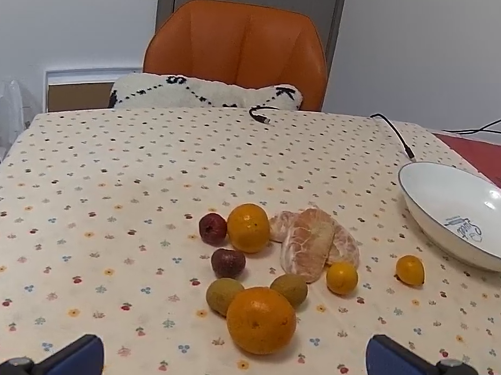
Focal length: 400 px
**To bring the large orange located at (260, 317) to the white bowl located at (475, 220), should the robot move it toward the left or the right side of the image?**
Right

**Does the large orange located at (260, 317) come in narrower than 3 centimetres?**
Nope

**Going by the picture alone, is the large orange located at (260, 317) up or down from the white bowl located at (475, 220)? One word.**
Down

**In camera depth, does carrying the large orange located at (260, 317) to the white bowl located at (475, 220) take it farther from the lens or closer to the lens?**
Farther

